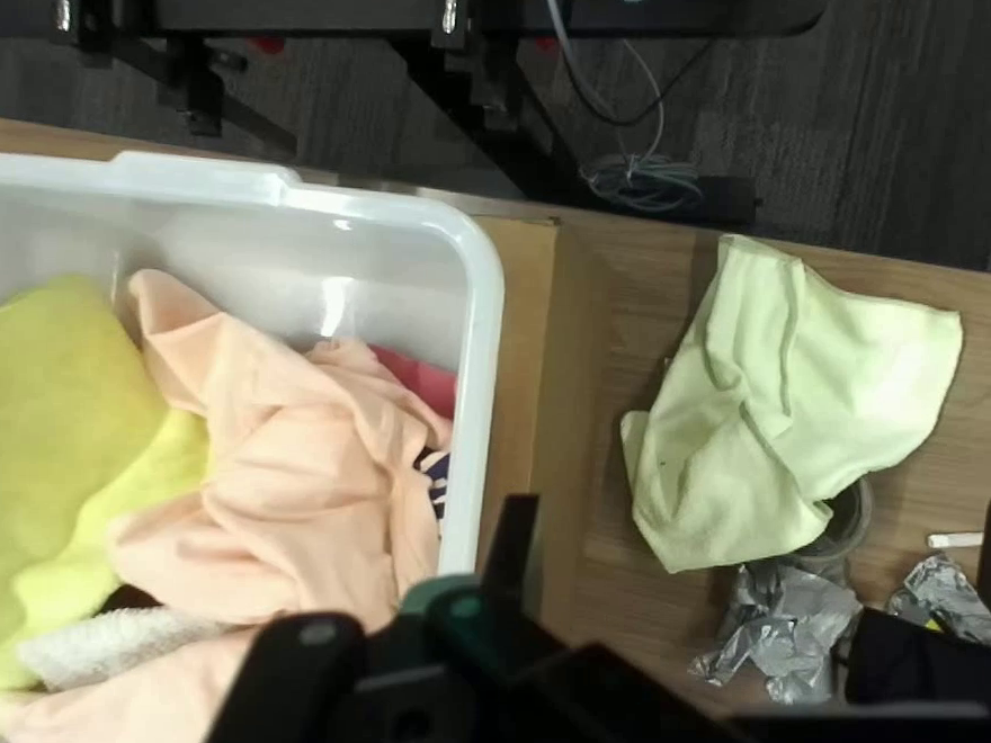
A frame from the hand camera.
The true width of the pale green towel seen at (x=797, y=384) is 7.0in.
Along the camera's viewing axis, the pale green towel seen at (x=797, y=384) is 26.4in out.
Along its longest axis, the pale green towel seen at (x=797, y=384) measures 9.9in.
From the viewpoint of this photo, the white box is 13.3in away.
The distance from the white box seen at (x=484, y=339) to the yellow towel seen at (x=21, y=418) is 9.1in.
